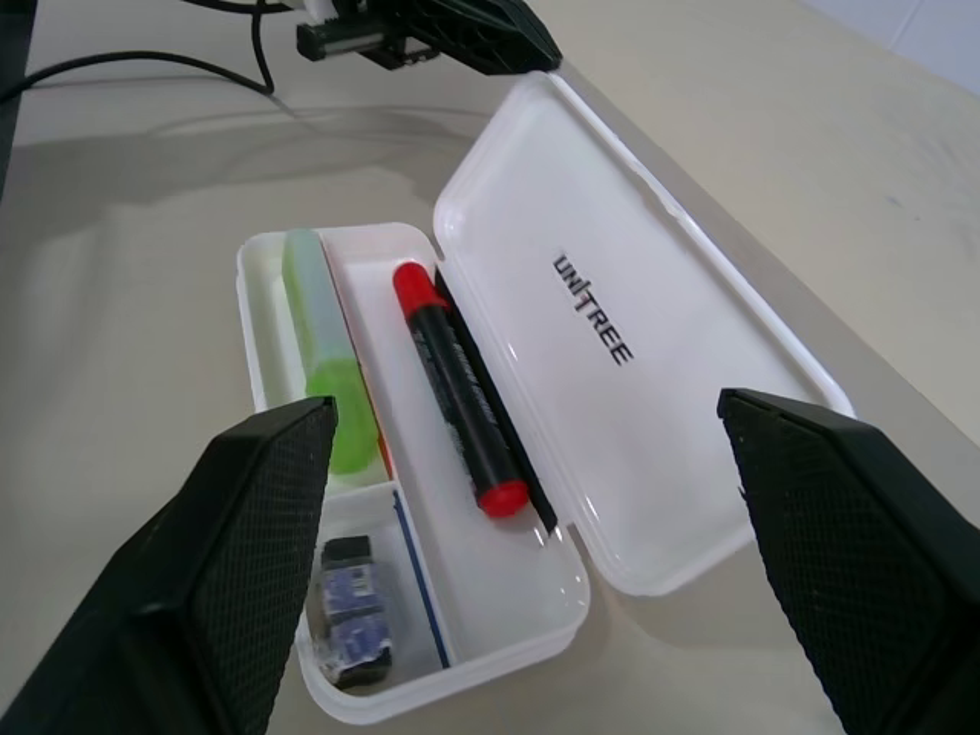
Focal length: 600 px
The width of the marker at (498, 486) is 1.7 centimeters.
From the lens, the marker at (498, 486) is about 21.4 centimeters away.
